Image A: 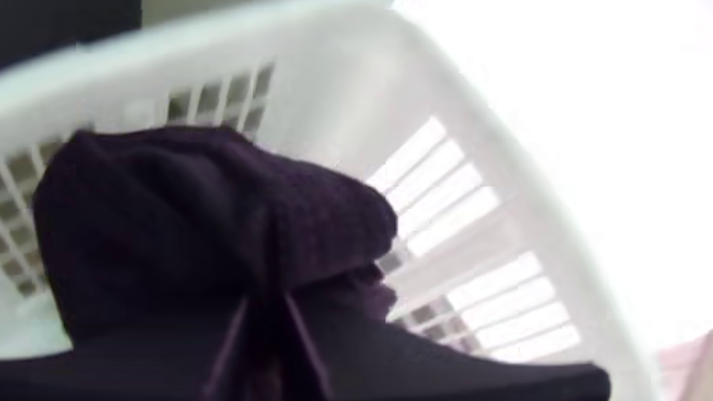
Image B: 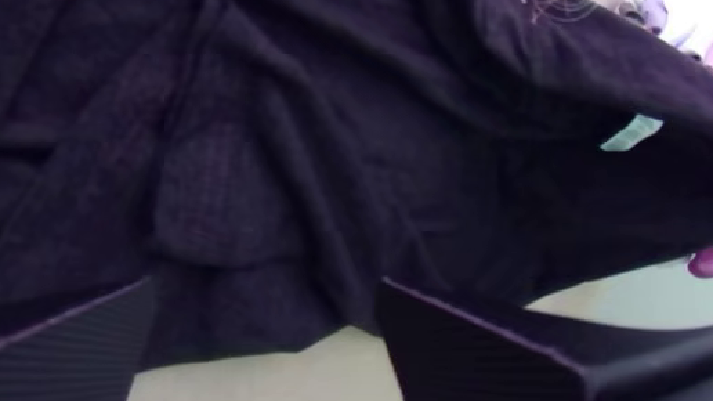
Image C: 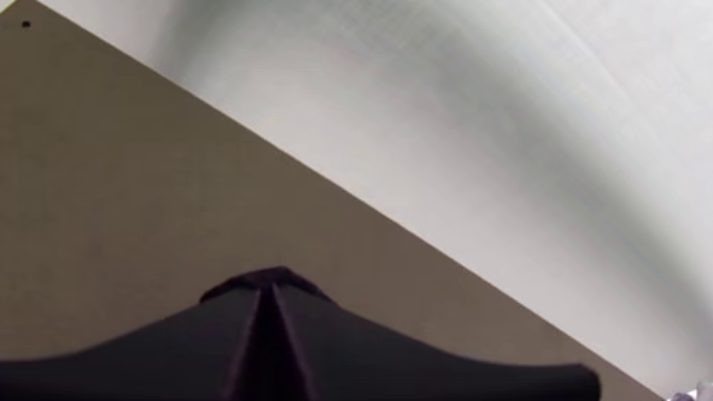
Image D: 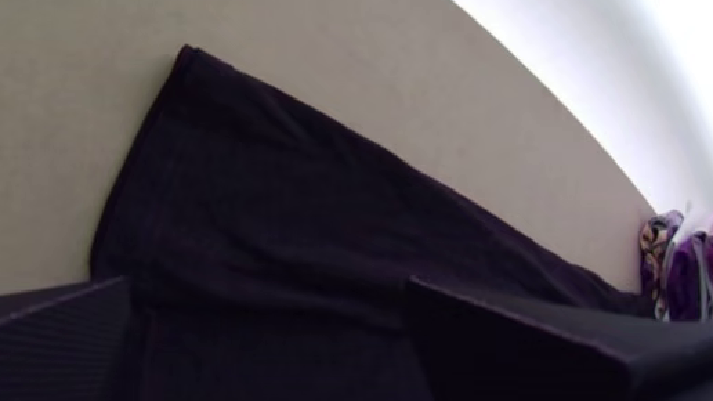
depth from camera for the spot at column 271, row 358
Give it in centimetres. 27.2 cm from the camera.
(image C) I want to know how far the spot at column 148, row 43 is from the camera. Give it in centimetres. It's 38.9 cm away.
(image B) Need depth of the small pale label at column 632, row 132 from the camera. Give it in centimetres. It's 28.2 cm away.
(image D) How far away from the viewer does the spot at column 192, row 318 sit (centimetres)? About 24.7 cm from the camera.
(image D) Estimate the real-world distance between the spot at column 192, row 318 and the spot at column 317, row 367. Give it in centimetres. It's about 8.8 cm.
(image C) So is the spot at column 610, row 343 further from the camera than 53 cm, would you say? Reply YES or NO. YES
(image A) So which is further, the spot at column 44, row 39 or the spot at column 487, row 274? The spot at column 44, row 39 is further.
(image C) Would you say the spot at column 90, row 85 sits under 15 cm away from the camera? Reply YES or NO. NO
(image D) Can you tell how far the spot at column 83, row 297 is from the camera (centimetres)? It's roughly 7.5 cm from the lens.
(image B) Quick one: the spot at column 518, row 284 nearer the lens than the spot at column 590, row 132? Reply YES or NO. NO
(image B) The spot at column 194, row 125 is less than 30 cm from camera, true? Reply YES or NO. YES
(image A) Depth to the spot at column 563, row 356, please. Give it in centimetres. That's 32.3 cm.
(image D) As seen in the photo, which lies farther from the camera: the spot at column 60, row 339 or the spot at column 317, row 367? The spot at column 317, row 367 is further away.
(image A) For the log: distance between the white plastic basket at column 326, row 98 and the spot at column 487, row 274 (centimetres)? roughly 18.5 cm
